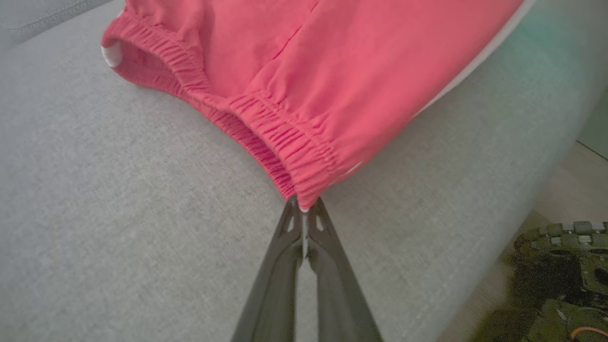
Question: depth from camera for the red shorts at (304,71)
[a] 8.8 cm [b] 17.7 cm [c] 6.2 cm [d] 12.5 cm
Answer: [d]

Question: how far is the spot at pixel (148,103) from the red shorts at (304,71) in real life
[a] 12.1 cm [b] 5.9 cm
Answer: [a]

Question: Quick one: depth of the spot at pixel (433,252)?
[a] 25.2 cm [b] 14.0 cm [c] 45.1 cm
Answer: [b]

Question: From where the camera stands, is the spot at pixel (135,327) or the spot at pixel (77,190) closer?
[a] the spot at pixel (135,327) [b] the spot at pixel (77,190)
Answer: [a]

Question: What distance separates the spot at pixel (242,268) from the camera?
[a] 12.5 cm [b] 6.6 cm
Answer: [a]

